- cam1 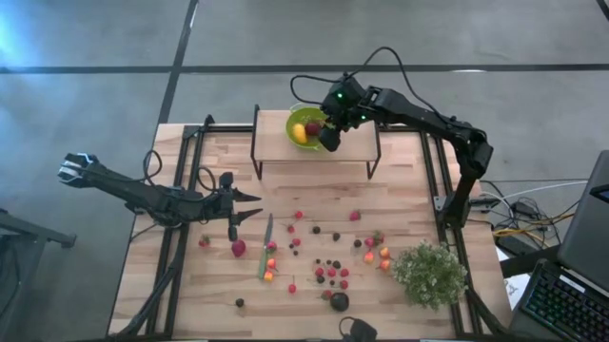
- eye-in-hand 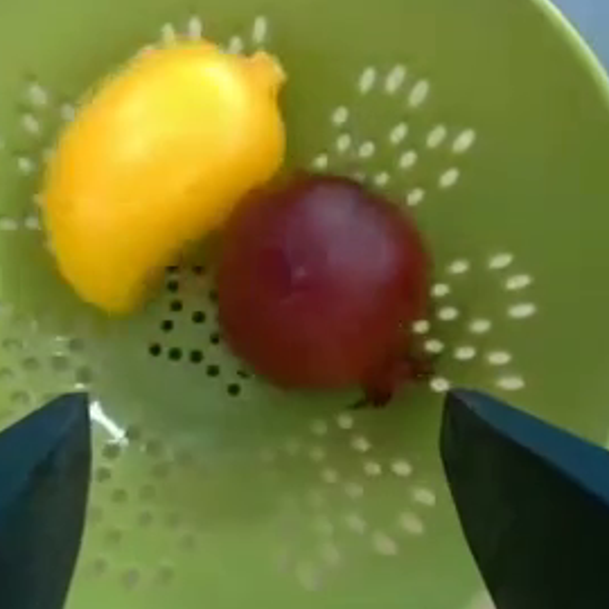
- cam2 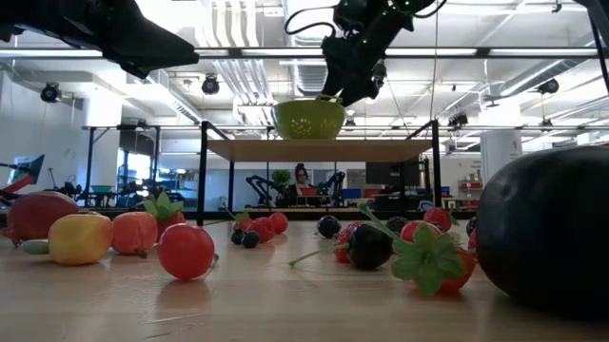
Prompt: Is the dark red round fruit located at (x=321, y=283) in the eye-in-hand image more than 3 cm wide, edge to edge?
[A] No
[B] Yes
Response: B

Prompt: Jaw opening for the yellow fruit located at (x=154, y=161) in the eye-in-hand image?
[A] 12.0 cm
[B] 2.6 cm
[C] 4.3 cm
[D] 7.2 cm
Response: C

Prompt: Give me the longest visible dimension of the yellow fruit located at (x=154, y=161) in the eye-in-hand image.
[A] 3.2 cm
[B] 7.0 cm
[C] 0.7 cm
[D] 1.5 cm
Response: B

